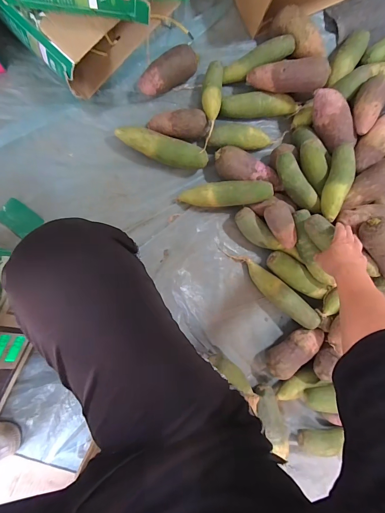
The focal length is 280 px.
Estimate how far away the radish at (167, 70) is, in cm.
66.1
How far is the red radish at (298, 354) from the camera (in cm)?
69.3
